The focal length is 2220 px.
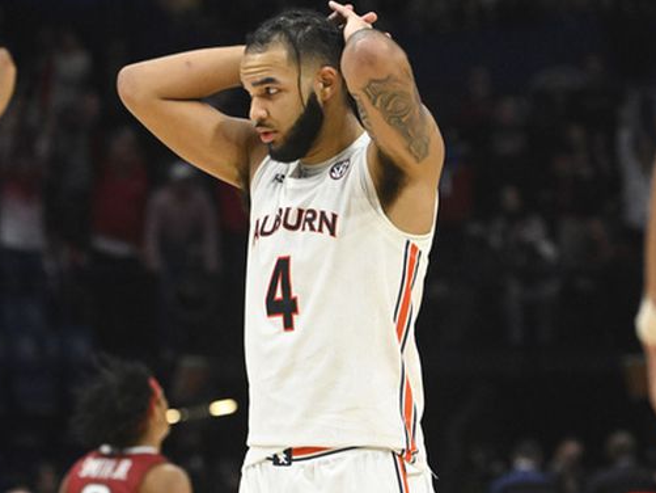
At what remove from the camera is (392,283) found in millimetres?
5907

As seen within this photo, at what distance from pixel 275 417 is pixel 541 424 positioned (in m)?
12.4

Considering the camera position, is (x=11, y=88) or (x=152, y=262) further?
(x=152, y=262)

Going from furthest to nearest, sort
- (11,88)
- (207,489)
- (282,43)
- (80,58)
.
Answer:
(80,58)
(207,489)
(282,43)
(11,88)

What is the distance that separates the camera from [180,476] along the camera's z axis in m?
8.74

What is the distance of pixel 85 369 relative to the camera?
17578 mm

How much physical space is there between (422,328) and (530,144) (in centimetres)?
262

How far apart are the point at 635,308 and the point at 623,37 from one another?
11.6 feet

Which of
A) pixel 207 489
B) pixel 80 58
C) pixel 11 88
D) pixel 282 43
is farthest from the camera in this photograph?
pixel 80 58

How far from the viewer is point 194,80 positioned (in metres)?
6.44

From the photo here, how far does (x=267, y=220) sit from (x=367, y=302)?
38 centimetres

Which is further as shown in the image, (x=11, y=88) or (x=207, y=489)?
(x=207, y=489)

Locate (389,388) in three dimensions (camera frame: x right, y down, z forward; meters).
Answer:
(0.16, 0.38, 5.86)

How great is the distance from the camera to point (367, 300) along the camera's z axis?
5.86 m

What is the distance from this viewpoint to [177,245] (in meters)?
18.1

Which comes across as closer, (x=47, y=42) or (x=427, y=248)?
(x=427, y=248)

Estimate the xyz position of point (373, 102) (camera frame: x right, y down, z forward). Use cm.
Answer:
(11, -36, 551)

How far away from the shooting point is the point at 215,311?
1766 centimetres

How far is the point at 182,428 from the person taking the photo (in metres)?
16.6

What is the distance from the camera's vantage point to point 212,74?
6418 millimetres

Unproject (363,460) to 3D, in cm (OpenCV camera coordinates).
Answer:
(9, 56, 578)

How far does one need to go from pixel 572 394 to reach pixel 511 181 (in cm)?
232

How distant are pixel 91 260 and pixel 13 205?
79cm
